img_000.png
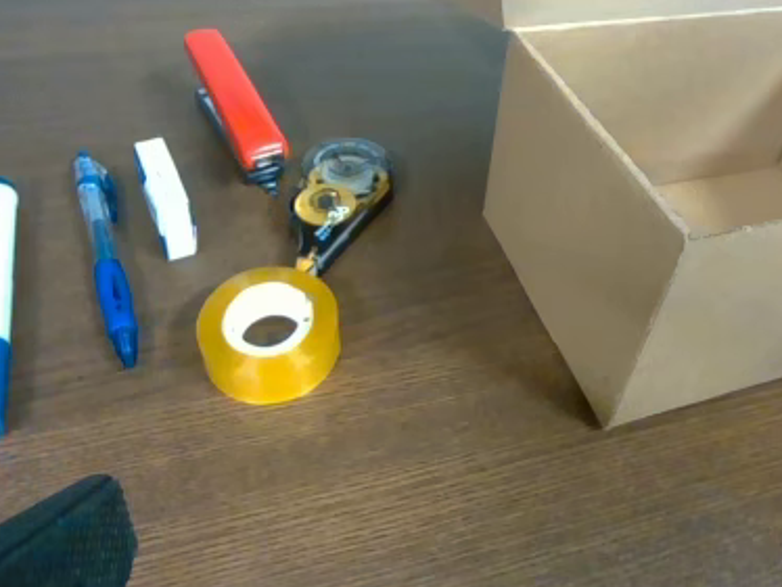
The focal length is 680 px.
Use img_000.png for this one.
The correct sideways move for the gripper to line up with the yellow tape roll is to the left.
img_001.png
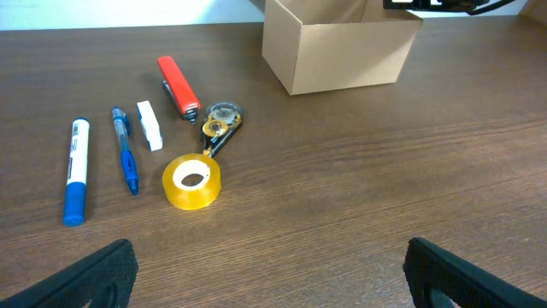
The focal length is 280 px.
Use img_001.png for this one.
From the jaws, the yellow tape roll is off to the left as seen in the photo.
